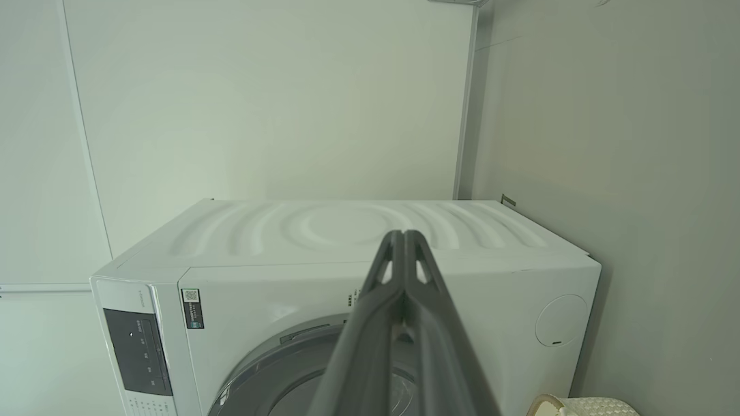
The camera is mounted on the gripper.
(1) Depth estimate for the surface at [558, 236], please.
Solution: ~712mm.
(2) I want the one farther from the camera, the surface at [509, 241] or the surface at [28, 340].
Solution: The surface at [28, 340].
(3) does the camera sit more than 600mm from the surface at [539, 221]
Yes or no?
Solution: Yes.
